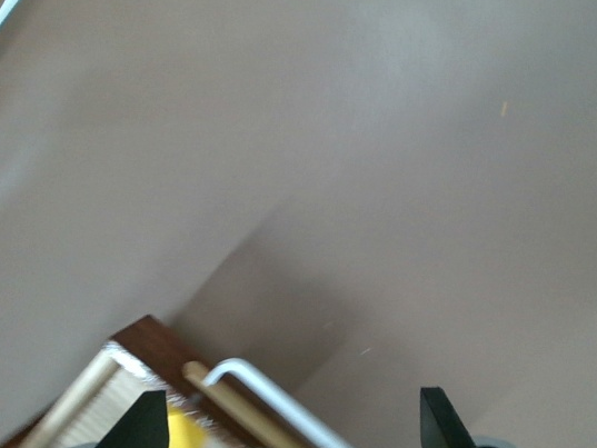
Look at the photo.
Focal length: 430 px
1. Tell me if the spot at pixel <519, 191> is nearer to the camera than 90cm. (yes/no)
Yes
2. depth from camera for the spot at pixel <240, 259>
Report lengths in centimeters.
49.9cm, roughly.
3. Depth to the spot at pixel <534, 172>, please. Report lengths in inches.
Estimated at 18.0in.
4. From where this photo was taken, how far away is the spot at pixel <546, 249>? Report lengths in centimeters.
That's 46.3cm.
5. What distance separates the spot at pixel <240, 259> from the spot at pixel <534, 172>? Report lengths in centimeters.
I'd say 34.1cm.
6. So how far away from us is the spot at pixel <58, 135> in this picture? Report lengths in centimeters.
50.6cm, roughly.
